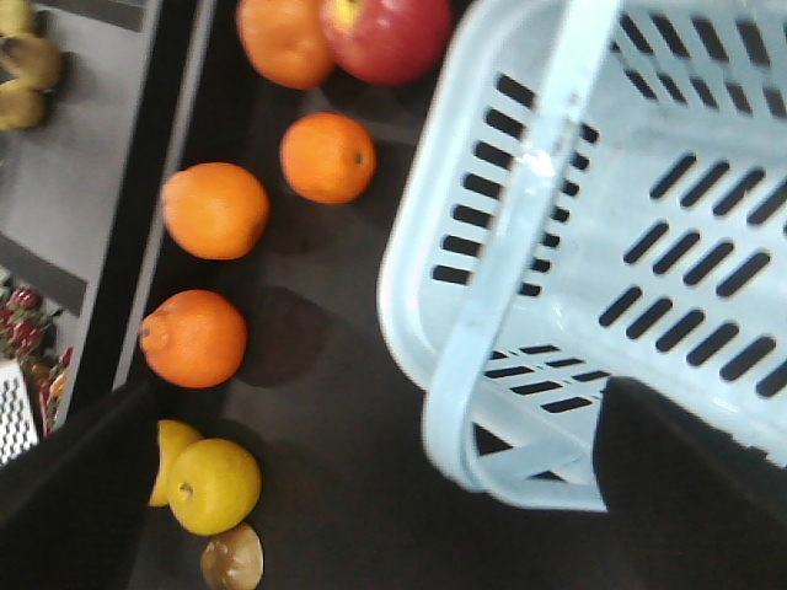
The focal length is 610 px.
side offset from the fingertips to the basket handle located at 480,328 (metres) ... 0.025 to the right
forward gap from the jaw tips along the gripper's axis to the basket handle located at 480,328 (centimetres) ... 3.5
